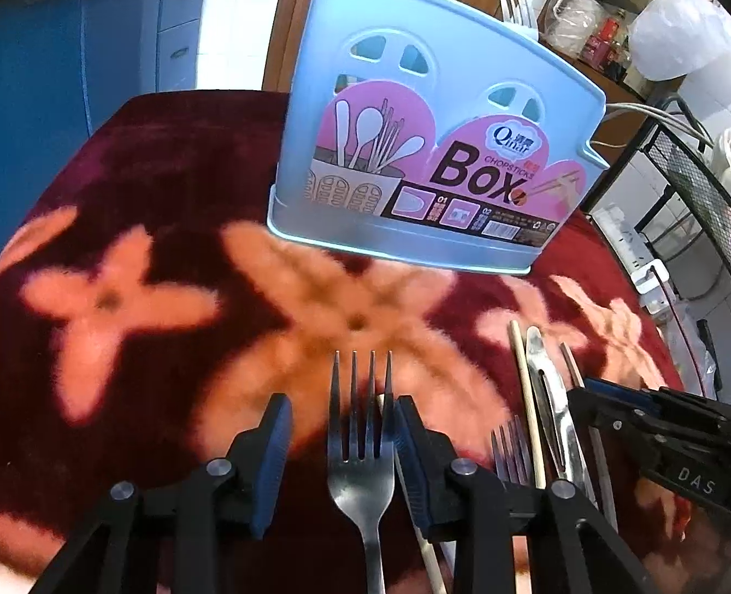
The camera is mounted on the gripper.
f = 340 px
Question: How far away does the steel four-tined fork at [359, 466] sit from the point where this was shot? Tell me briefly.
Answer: It's 11.3 centimeters away.

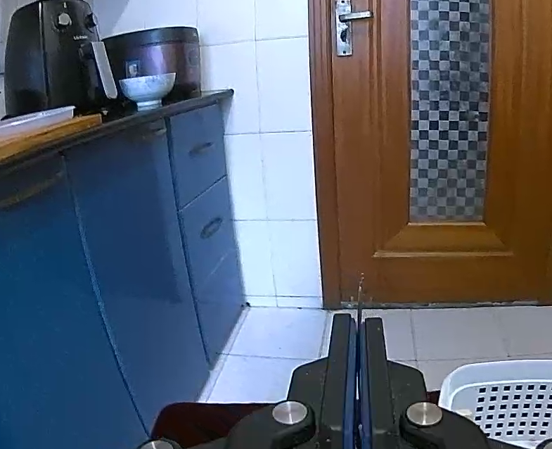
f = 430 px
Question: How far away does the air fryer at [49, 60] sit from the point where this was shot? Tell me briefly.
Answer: It's 81.6 centimeters away.

